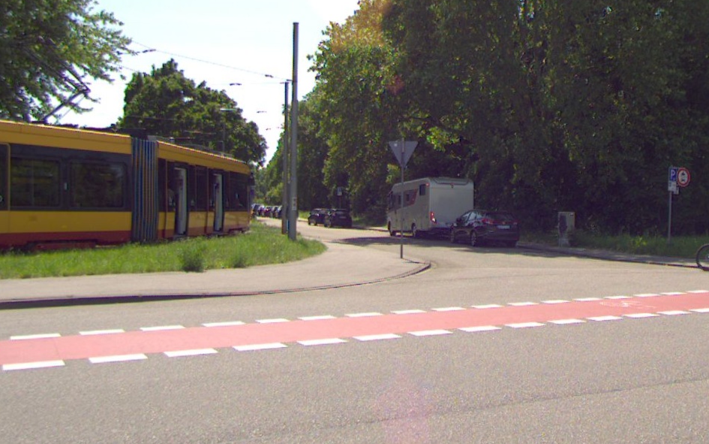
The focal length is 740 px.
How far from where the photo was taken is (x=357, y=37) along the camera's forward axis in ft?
115

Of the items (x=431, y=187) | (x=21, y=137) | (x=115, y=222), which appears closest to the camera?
(x=21, y=137)

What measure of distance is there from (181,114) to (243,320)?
6683 centimetres

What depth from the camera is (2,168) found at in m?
18.4

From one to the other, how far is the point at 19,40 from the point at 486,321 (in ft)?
100

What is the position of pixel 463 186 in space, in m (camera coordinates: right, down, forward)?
(5.11, -1.60, 34.08)

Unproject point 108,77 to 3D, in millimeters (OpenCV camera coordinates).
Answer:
(-13704, -7831, 42198)

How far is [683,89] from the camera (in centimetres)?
3733

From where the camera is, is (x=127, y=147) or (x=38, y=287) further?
(x=127, y=147)

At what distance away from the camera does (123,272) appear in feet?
46.0

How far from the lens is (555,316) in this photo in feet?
31.7

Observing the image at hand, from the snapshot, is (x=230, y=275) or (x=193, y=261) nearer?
(x=230, y=275)

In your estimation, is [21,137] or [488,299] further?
[21,137]

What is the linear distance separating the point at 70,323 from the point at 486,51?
27.1 metres

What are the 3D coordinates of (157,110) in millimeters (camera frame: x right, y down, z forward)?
(-20242, -11111, 77704)

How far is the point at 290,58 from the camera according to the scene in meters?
27.3

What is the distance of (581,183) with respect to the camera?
35323 millimetres

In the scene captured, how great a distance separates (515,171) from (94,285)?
25.1m

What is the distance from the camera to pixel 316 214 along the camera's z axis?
209ft

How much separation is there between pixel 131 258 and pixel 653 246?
53.5 ft

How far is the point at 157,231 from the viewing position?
2334cm

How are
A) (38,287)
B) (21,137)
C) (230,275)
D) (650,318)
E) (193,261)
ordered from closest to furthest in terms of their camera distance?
1. (650,318)
2. (38,287)
3. (230,275)
4. (193,261)
5. (21,137)

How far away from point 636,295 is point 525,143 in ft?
74.7
